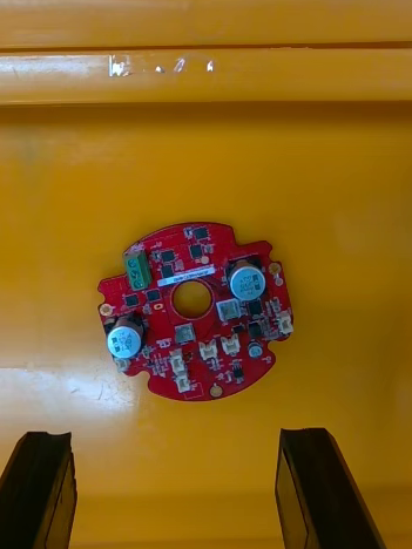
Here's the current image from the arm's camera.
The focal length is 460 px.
**Find the distance between point column 409, row 124 and the round red circuit board at column 194, row 307.**
131 mm

**depth from camera for the round red circuit board at column 194, row 307**
231 mm

**Camera distance of point column 281, row 406?**
265 mm

**Tell me which of point column 202, row 51 and point column 195, row 473 is more distant from the lens.**
point column 195, row 473

**how far away is point column 409, row 124 from the camera in this shot**
206 mm

**How long would a straight line from point column 202, row 51 to point column 117, row 508 be?**
266 mm

